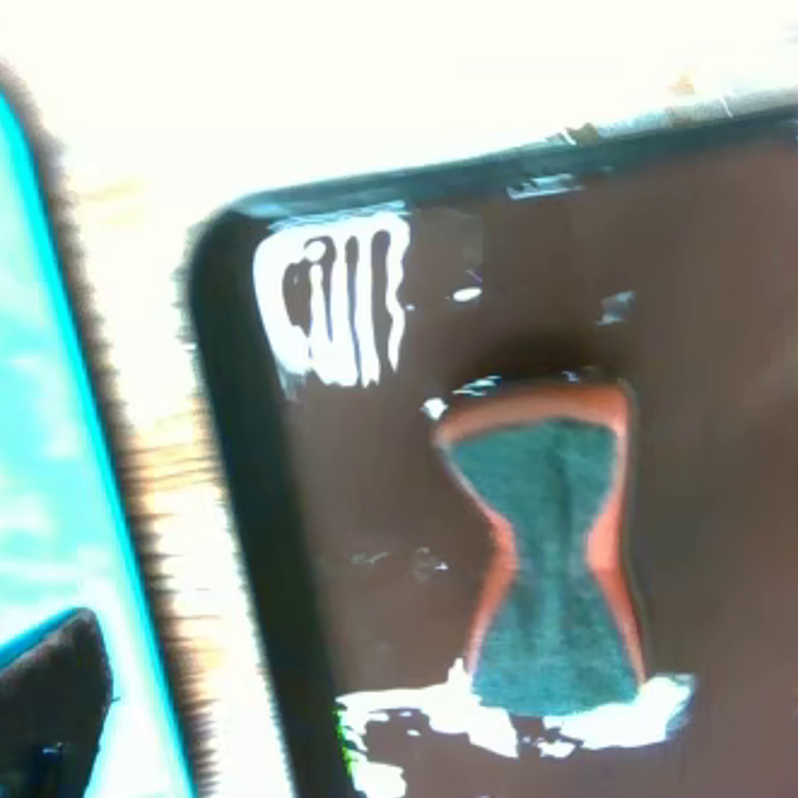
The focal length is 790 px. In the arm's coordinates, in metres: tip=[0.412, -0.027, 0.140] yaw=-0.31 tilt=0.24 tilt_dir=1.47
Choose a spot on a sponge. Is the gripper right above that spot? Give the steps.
Sponge: at (536, 439)
Going straight down, the gripper lands at: (481, 410)
Error right in the image: about 0.014 m
Error up in the image: about -0.006 m
Image right, in the arm's axes = (cos(yaw), sin(yaw)) = (cos(-0.31), sin(-0.31)) = (0.952, -0.305)
Image up, in the arm's axes = (-sin(yaw), cos(yaw)) = (0.305, 0.952)
Move = error right * image right + error up * image up = 0.014 * (0.952, -0.305) + (-0.006) * (0.305, 0.952) = (0.011, -0.010) m
New position = tip + move = (0.412, -0.027) + (0.011, -0.010) = (0.423, -0.037) m
Distance to move = sqrt(0.011^2 + (-0.010)^2) = 0.015 m
Lined up (within 0.02 m)? 0.015 < 0.02, so yes
